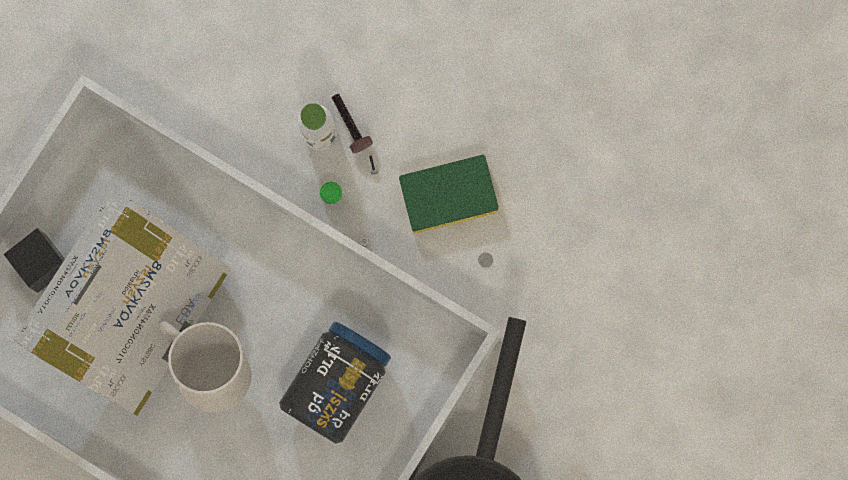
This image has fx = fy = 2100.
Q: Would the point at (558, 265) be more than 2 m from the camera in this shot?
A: yes
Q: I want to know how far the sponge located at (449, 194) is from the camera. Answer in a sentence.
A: That's 2.58 m.
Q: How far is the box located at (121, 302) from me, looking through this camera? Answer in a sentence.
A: I'd say 2.47 m.
